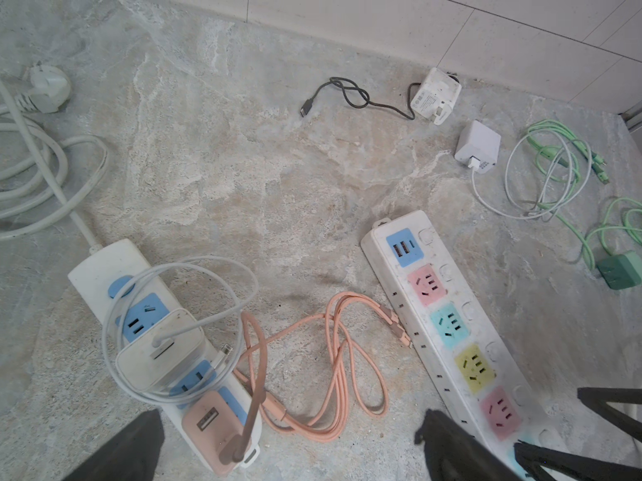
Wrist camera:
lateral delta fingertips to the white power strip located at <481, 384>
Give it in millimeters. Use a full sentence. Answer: The side-to-side move that centers the gripper on the white power strip located at <481, 384> is 183 mm to the right.
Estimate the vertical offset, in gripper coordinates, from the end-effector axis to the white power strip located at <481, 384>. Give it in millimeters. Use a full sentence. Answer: The TCP, moving up or down in the tool frame to center on the white power strip located at <481, 384>, needs to go 127 mm down.
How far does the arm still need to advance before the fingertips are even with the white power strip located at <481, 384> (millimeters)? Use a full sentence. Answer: The white power strip located at <481, 384> lies ahead of the gripper tips, along the gripper axis, by 125 mm.
